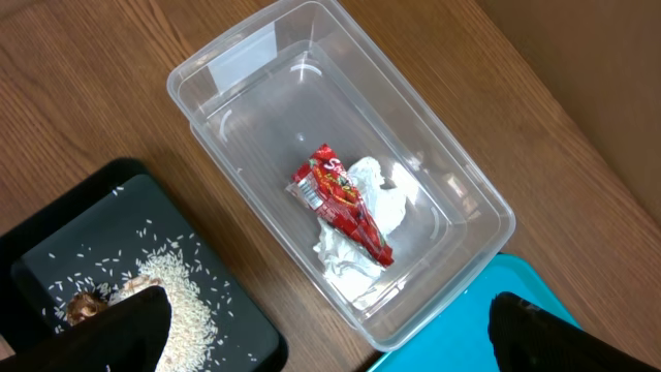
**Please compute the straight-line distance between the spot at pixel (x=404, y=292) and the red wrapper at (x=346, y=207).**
The distance is about 143 mm.

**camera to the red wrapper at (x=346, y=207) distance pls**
That's 335 mm.

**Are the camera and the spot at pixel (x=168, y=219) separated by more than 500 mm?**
no

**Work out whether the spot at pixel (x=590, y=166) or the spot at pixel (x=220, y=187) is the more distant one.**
Looks like the spot at pixel (x=590, y=166).

